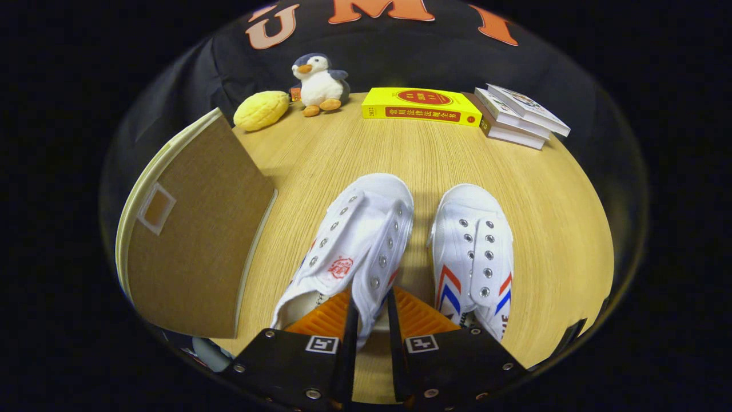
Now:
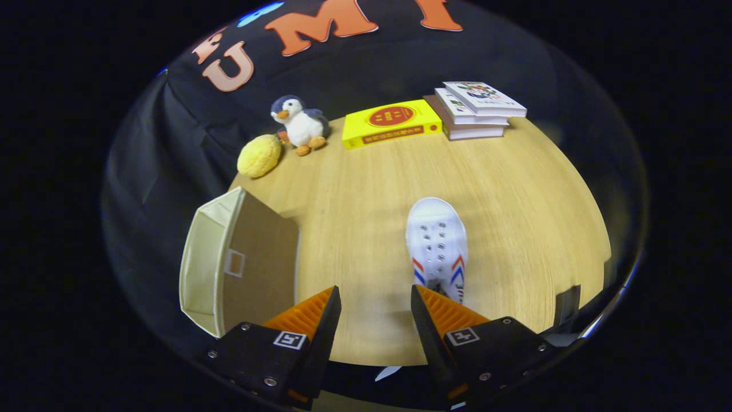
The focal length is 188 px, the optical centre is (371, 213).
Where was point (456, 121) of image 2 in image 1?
[499, 118]
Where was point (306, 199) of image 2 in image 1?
[296, 159]
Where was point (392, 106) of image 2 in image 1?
[426, 90]
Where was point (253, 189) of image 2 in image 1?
[240, 144]
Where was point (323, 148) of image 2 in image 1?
[336, 113]
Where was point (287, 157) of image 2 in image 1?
[291, 116]
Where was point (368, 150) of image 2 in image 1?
[389, 123]
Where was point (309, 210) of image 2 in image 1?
[295, 171]
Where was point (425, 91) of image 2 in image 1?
[464, 88]
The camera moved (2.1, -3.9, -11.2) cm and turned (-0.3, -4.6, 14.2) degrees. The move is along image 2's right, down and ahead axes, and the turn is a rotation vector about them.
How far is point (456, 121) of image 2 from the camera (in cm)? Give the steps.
Match in image 1: (499, 118)
Lens distortion: too large to triangulate
Estimated depth ~ 36.9 cm
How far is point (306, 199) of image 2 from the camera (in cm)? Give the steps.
Match in image 1: (296, 159)
Lens distortion: too large to triangulate
Estimated depth ~ 42.1 cm
